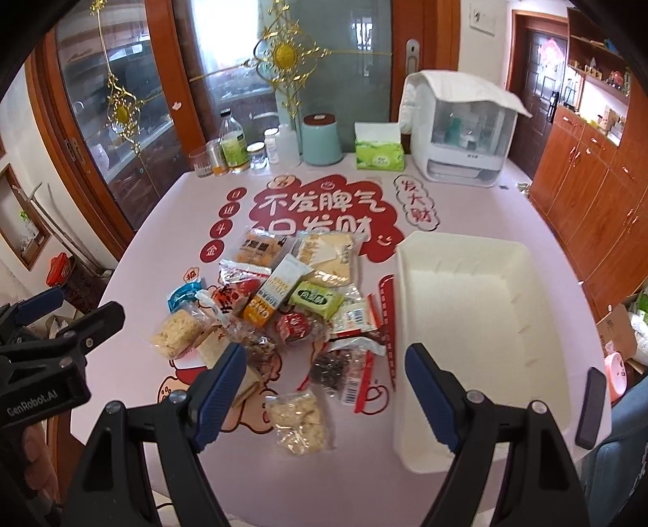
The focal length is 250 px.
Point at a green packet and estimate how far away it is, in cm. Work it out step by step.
Position in the image: (320, 300)
Opposite edges: (296, 288), (337, 309)
Size in pixels = sqrt((337 - 296)^2 + (309 - 288)^2) = 46 px
Physical size: about 6.7 cm
Depth = focal length * physical size / size in pixels = 250 * 6.7 / 46 = 36.4 cm
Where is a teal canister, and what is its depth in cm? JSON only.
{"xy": [320, 141], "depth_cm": 57.8}
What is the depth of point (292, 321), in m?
0.33
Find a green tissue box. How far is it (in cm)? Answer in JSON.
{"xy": [379, 148], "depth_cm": 57.1}
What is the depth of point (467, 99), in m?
0.36
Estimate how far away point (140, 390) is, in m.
0.30
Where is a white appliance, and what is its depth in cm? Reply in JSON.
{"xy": [460, 119], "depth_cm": 43.1}
